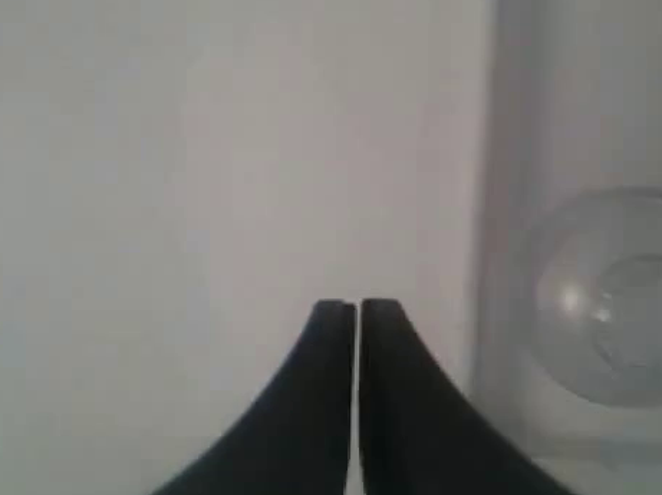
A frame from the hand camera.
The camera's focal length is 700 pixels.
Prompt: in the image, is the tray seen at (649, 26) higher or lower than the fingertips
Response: higher

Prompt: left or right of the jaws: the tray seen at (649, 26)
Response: right

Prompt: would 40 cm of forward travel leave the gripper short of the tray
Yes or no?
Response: no

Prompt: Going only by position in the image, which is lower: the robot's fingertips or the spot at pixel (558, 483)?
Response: the spot at pixel (558, 483)

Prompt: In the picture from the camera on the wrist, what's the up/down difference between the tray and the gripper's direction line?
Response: up by 1.4 cm

